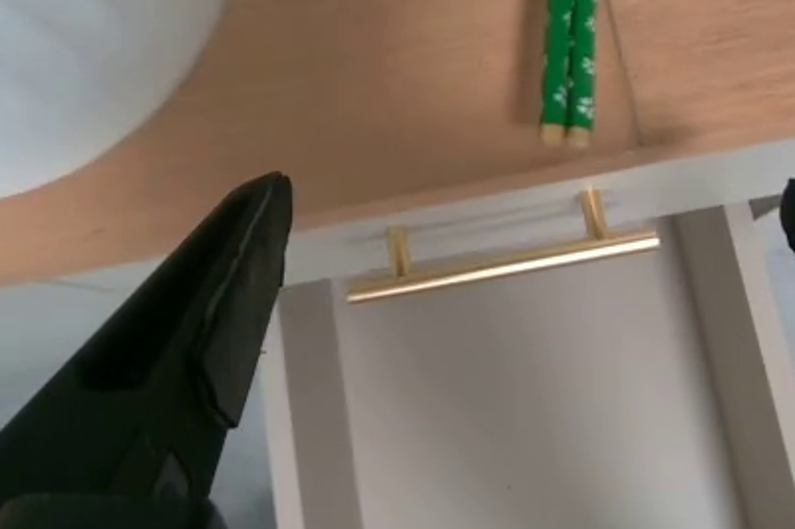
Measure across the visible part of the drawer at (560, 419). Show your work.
Actual size: about 35.3 cm
Opposite edges: (273, 472), (791, 377)
Size in the image = sqrt((791 - 273)^2 + (472 - 377)^2) = 527 px
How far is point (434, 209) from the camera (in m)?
0.21
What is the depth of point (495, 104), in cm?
20.3
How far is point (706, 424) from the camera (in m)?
0.56
